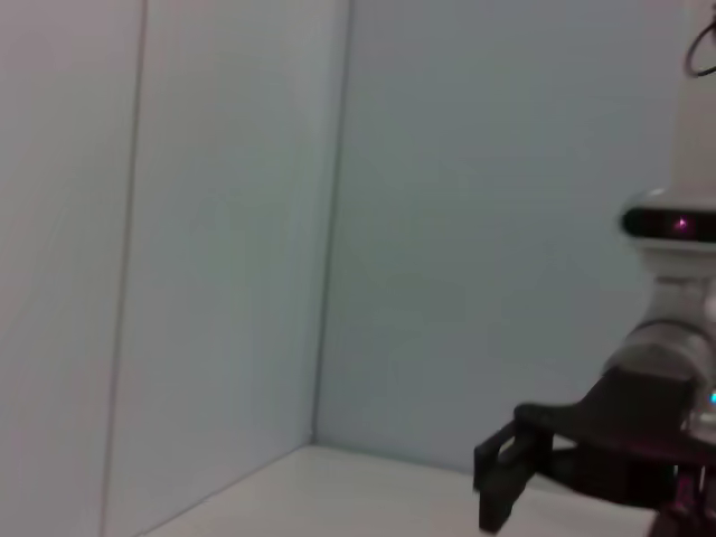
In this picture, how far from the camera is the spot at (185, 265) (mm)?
592
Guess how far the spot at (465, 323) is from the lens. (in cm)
81.8
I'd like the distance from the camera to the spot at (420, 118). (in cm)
83.8
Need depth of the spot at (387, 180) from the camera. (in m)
0.850
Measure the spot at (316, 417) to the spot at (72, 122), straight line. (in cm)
52.2
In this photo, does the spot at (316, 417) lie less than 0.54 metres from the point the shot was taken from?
nope
